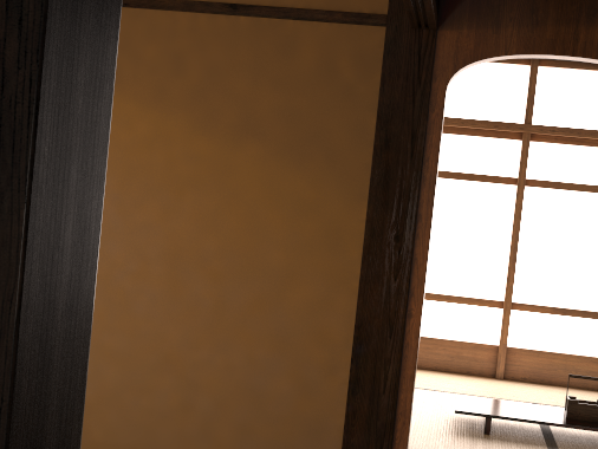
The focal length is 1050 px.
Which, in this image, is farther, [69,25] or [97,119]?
[97,119]

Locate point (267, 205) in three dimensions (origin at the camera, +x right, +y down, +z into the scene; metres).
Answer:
(-0.13, -0.08, 4.48)

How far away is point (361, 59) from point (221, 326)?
1281 millimetres

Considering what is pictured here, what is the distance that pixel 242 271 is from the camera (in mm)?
4493

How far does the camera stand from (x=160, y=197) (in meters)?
4.55

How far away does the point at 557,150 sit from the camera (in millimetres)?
12587

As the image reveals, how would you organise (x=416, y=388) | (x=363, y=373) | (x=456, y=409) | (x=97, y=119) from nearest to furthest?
(x=97, y=119), (x=363, y=373), (x=456, y=409), (x=416, y=388)

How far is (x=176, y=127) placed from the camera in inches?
179

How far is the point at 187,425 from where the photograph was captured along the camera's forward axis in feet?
14.9

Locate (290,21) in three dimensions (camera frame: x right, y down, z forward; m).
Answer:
(-0.04, -0.86, 4.46)

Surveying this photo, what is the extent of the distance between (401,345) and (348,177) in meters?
0.74

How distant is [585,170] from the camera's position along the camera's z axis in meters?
12.5

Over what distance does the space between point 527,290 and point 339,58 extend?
863 cm

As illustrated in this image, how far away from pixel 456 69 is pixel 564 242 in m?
8.60

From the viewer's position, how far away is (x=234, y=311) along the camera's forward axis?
4499 mm

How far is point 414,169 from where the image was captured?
437 centimetres

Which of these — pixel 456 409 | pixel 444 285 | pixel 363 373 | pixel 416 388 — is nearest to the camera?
pixel 363 373

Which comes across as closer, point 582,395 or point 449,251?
point 582,395

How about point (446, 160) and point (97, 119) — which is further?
point (446, 160)

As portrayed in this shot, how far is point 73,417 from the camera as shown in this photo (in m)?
0.63

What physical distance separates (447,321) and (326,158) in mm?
8461

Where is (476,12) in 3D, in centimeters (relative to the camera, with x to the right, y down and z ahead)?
(73, -87, 434)

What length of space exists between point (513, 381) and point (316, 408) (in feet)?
14.2
